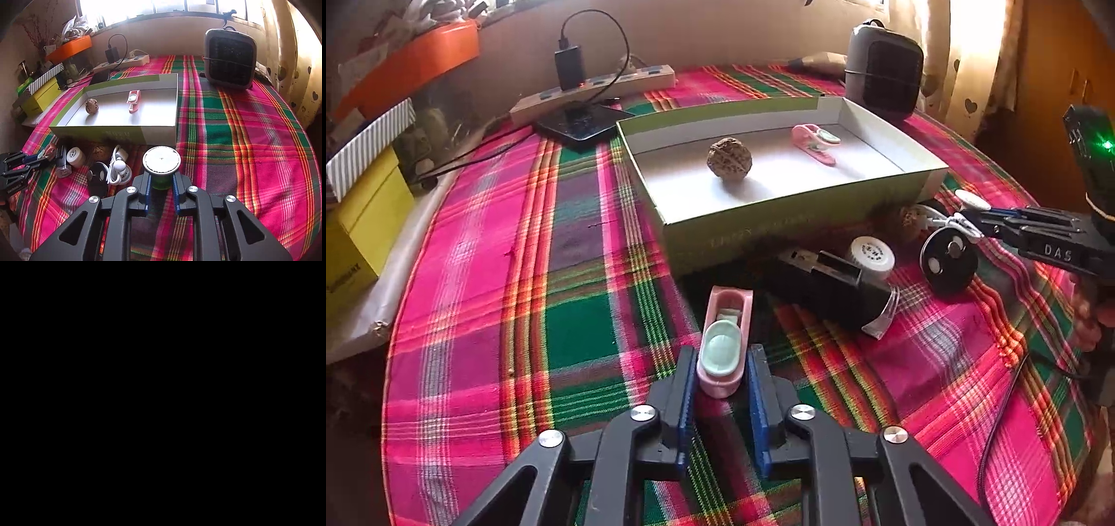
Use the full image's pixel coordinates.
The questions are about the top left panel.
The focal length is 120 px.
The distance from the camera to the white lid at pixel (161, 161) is 10.9cm.
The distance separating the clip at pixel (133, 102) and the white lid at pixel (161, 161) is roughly 12.8cm.
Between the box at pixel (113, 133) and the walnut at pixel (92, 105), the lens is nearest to the box.
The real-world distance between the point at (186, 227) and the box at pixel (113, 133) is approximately 13.5cm.
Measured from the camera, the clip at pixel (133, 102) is 20.1cm away.
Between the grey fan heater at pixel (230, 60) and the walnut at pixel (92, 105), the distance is 29.4cm.
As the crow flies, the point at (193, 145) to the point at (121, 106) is 15.7cm.
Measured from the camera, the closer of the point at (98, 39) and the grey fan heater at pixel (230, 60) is the grey fan heater at pixel (230, 60).
